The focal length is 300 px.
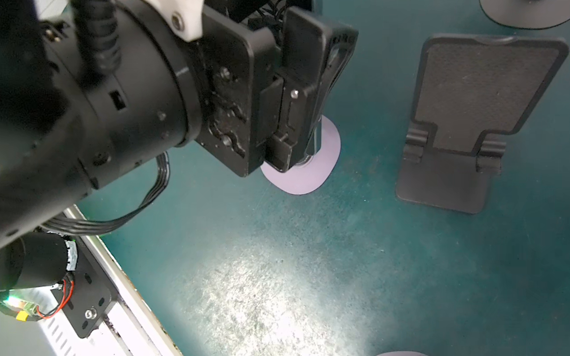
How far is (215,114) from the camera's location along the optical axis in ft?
0.456

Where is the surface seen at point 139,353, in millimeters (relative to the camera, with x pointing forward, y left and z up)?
(330, 166, -188)

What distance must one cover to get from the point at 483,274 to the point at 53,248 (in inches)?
17.68

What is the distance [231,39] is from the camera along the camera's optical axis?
0.113 meters

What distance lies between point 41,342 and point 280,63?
0.468 meters

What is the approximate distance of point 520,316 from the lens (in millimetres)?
232

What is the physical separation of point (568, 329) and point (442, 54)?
21.6 centimetres

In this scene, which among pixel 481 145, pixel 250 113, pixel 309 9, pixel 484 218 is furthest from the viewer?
pixel 484 218

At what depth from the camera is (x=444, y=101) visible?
0.206 metres

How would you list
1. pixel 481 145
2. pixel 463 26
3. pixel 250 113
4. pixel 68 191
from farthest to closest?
pixel 463 26 > pixel 481 145 > pixel 250 113 > pixel 68 191

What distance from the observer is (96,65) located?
10.1 cm

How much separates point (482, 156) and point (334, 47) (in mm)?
167

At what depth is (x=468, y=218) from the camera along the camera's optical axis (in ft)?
0.845

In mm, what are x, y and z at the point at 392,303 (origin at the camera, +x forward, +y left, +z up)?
(261, -96, -104)

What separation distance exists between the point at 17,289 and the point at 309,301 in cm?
32.4

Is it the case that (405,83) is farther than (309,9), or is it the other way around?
(405,83)

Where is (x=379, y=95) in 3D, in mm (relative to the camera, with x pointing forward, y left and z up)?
(304, -92, 74)

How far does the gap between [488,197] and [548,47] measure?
0.131 metres

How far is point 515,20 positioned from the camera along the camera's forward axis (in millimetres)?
278

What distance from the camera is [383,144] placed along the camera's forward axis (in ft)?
0.961

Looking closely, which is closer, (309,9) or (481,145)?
(309,9)

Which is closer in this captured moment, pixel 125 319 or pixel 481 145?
pixel 481 145

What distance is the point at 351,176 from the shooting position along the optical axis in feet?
0.971
